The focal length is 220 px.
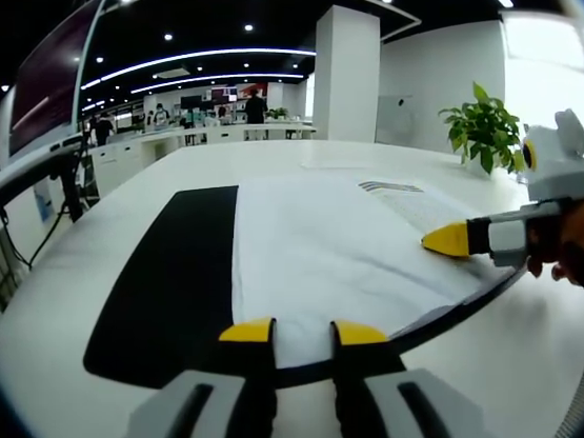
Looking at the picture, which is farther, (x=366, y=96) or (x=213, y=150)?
(x=366, y=96)

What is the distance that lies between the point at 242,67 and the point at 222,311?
7012 mm

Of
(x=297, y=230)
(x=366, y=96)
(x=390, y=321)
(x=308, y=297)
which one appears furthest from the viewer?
(x=366, y=96)

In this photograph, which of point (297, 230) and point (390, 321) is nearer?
point (390, 321)

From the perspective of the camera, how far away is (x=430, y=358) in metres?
0.091

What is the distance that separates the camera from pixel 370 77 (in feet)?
7.881

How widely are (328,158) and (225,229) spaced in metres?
0.448

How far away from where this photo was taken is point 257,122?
414.1cm

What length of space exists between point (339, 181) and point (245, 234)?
0.201 meters

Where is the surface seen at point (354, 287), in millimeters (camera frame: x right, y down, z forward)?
(43, 48, 145)

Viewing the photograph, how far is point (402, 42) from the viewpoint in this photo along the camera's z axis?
8.134 feet

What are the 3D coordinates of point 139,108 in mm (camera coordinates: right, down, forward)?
(-4518, -3206, 4759)

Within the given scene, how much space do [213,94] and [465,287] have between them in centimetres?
525.0

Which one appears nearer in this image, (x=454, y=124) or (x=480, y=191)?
(x=480, y=191)

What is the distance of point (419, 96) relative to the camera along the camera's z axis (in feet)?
8.057

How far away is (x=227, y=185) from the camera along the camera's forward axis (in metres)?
0.367

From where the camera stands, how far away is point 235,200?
0.304m

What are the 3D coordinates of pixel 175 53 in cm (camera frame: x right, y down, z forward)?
(-265.7, -366.8, 337.1)

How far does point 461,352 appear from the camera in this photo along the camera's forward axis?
3.48 inches

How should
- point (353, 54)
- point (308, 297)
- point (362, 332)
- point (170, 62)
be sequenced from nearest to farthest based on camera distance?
point (362, 332)
point (308, 297)
point (353, 54)
point (170, 62)

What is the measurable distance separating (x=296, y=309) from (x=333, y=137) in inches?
111.41

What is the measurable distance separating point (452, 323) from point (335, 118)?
2.845m

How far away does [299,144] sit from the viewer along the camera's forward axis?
2.835 ft
